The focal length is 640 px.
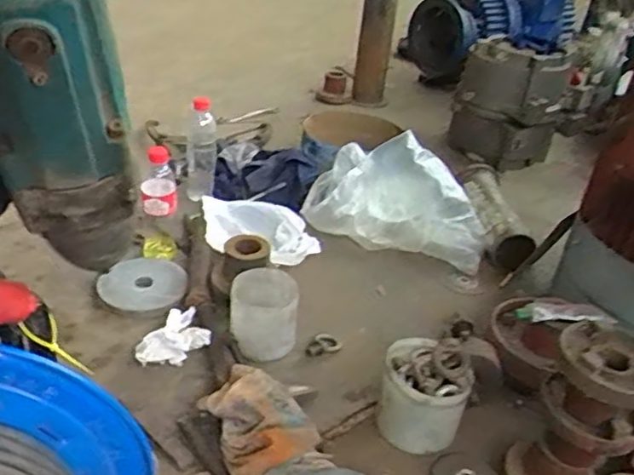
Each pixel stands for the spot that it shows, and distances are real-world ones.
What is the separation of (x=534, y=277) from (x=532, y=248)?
5.8 cm

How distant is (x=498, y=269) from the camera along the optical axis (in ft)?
4.035

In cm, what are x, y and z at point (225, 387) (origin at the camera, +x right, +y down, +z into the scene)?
(-12.2, 20.1, 85.3)

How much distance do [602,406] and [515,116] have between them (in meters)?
1.159

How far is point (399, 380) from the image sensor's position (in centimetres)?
80.0

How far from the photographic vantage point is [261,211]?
1.216m

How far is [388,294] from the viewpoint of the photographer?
1122 millimetres

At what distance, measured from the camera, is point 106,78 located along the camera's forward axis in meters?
0.280

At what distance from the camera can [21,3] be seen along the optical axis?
0.777 ft

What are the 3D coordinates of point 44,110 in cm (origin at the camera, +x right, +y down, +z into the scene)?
(-11.7, -5.5, 27.6)

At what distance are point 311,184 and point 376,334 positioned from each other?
1.371 feet

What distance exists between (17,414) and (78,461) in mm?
67

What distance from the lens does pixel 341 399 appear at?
91.5 centimetres

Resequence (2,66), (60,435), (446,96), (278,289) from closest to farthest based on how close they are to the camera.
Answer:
(2,66), (60,435), (278,289), (446,96)

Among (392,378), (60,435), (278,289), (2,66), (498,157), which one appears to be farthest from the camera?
(498,157)

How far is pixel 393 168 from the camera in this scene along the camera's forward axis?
129.5cm

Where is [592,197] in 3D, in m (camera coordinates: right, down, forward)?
(0.429, -0.063, 0.995)

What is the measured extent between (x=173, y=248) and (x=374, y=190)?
1.388ft

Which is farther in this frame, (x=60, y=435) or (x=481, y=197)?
(x=481, y=197)

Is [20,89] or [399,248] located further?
[399,248]

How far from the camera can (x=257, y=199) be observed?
3.977 feet

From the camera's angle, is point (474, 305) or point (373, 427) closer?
point (373, 427)

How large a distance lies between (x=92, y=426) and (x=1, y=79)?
12.19 inches
